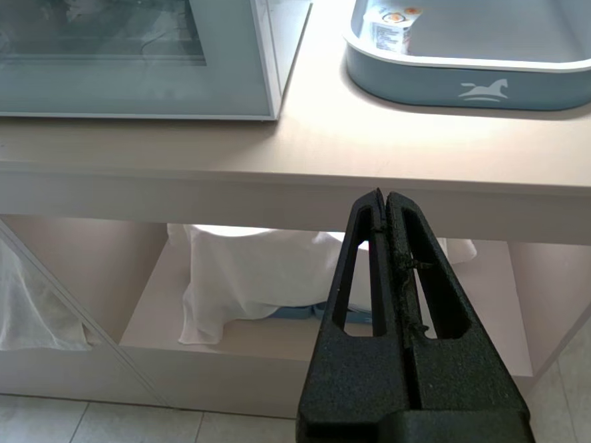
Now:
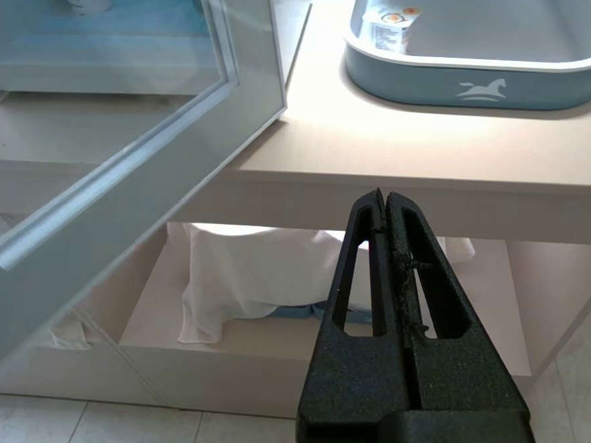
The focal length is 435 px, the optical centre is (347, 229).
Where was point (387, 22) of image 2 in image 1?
[388, 22]
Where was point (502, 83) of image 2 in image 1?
[504, 83]
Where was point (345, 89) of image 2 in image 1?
[346, 89]
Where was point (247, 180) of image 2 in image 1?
[247, 182]
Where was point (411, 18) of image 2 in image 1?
[412, 17]
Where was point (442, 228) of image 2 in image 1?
[442, 229]
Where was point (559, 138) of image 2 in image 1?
[561, 139]
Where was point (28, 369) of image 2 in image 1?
[29, 370]
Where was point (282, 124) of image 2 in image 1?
[282, 126]
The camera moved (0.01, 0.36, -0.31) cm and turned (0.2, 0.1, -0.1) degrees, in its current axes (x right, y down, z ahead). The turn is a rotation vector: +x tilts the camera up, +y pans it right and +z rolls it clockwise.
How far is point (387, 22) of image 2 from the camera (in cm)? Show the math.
Match in image 1: (388, 22)
Lens distortion: small
Without the rotation = (388, 22) rotated by (-0.2, -0.1, 0.1) degrees = (388, 24)
Disparity in y = 24 - 22 = 2 px, too small to triangulate
Estimated depth ≈ 54.1 cm
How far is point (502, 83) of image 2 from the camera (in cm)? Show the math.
Match in image 1: (504, 83)
Lens distortion: small
Without the rotation = (504, 83) rotated by (-0.2, -0.1, 0.1) degrees = (503, 85)
Disparity in y = 85 - 83 = 2 px, too small to triangulate
Estimated depth ≈ 50.1 cm
